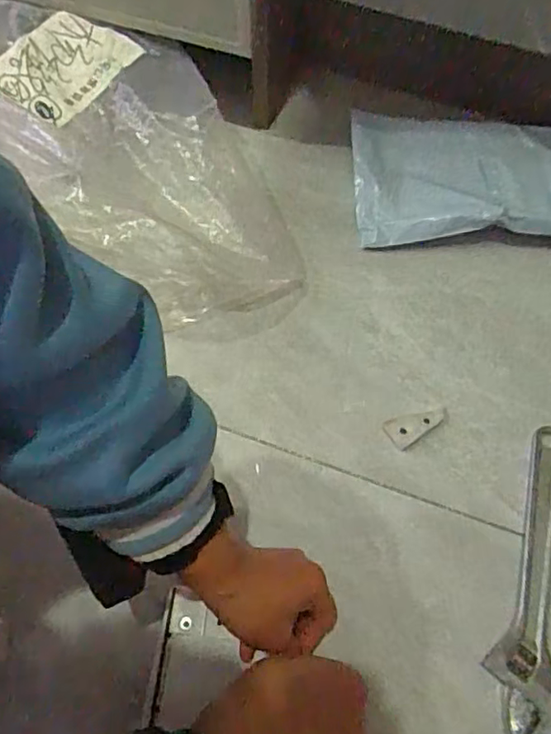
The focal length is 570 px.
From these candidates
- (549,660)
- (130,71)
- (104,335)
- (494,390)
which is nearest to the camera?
(104,335)

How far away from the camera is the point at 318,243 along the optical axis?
0.601 m

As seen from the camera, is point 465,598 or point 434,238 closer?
point 465,598

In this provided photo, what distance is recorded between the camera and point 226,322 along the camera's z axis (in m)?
0.556

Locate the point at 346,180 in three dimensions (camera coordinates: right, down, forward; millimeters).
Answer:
(81, -211, 647)

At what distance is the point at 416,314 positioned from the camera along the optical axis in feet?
1.860

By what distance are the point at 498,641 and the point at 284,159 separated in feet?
1.722

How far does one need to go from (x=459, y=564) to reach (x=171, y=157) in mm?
448

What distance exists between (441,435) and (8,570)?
0.374 meters

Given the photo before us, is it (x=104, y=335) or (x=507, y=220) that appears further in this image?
(x=507, y=220)

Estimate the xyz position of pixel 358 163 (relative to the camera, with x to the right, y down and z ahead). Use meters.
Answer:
(0.092, -0.223, 0.627)

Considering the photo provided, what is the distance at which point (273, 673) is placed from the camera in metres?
0.322

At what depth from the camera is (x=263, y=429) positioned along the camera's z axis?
510 millimetres

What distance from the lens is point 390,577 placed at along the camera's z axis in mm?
458

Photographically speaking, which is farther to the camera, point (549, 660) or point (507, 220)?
point (507, 220)

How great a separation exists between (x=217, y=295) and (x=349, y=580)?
29.0 cm

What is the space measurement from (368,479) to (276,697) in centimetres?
21.7

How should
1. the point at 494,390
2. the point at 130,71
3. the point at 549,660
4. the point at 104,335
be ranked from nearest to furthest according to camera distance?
1. the point at 104,335
2. the point at 549,660
3. the point at 494,390
4. the point at 130,71

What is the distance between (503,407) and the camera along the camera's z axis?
52.7 cm

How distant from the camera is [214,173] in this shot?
21.50 inches

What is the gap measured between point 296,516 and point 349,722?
178mm

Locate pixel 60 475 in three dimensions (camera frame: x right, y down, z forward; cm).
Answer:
(-9.4, 4.7, 25.3)

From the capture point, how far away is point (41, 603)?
0.446m
